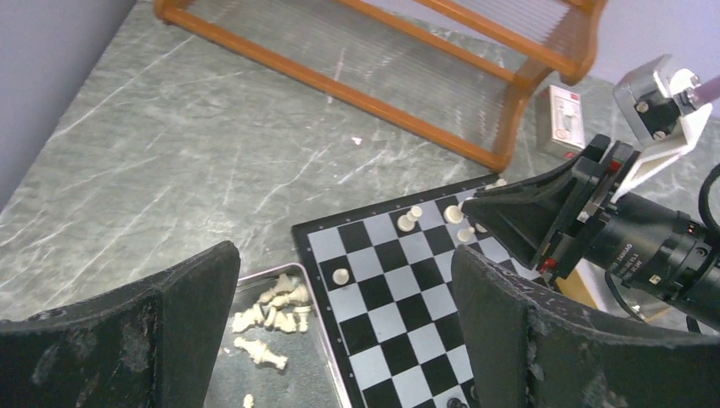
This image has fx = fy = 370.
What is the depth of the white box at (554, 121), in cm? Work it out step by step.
Real span: about 6.3 cm
Endpoints: (537, 122), (582, 121)
Span in pixels = sqrt((582 - 537)^2 + (122 - 121)^2) = 45 px
Depth = focal length * real span / span in pixels = 370 * 6.3 / 45 = 51.8 cm
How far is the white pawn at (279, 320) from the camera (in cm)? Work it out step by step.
Real span: about 3.0 cm
Endpoints: (267, 316), (296, 326)
Span in pixels = sqrt((296 - 267)^2 + (326 - 316)^2) = 31 px
Depth = focal length * real span / span in pixels = 370 * 3.0 / 31 = 35.8 cm
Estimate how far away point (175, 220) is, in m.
0.378
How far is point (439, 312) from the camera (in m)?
0.387
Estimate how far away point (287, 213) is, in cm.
41.0
